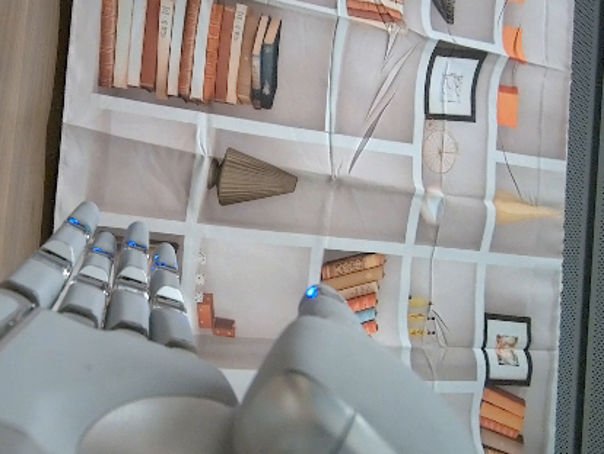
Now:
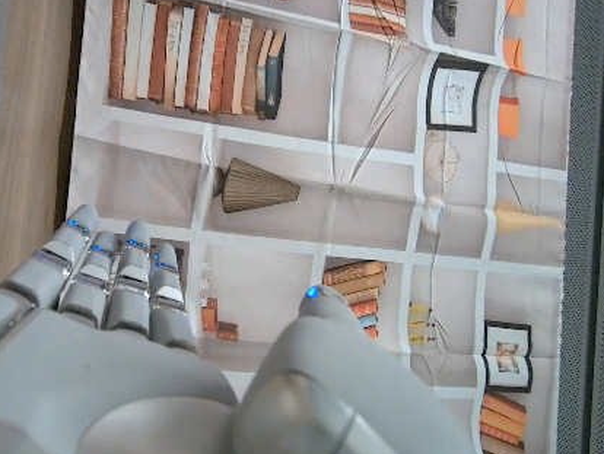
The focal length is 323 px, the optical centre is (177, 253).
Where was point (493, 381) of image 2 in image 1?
[493, 375]
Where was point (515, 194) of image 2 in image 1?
[515, 185]
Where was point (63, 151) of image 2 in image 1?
[51, 140]
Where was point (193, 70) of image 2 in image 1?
[186, 58]
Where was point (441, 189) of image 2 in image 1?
[440, 179]
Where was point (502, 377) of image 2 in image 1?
[502, 370]
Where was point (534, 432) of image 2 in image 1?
[533, 426]
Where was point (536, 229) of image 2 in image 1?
[535, 221]
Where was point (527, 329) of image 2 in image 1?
[526, 321]
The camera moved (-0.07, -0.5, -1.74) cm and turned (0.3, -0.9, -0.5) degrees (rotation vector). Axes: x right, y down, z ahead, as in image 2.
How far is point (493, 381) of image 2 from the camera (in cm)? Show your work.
Match in image 1: (493, 375)
Lens distortion: small, but non-square pixels can throw off triangulation
Estimated depth ≈ 53.9 cm
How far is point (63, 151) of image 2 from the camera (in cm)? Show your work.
Match in image 1: (51, 140)
Lens distortion: small, but non-square pixels can throw off triangulation
Estimated depth ≈ 43.5 cm
